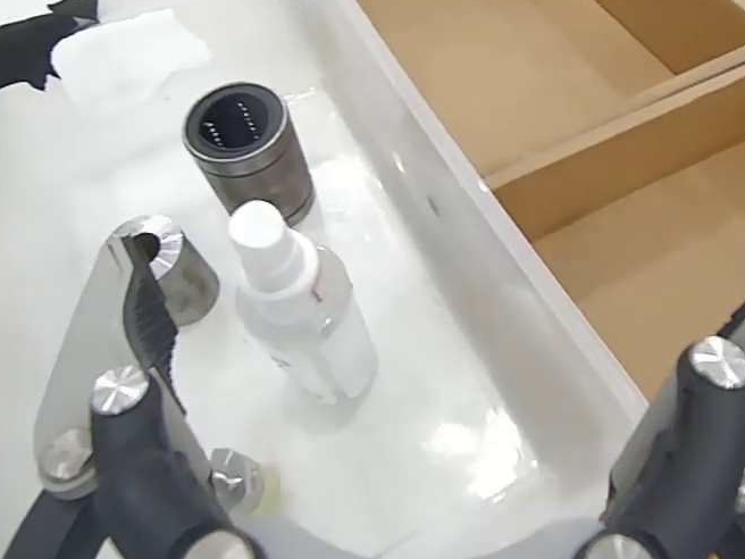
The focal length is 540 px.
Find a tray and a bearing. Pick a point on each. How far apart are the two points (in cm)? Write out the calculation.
Tray: pixel (346, 31), depth ≈ 27.3 cm
Bearing: pixel (243, 155), depth ≈ 25.0 cm
Difference in the image plane ≈ 7.8 cm
Depth difference = 27.3 - 25.0 = 2.3 cm
Total distance = √(difference in the image plane² + depth difference²) = √(7.8² + 2.3²) = 8.1 cm
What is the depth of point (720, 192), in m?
0.31
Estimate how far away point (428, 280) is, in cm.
29.0
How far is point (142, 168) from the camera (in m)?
0.33
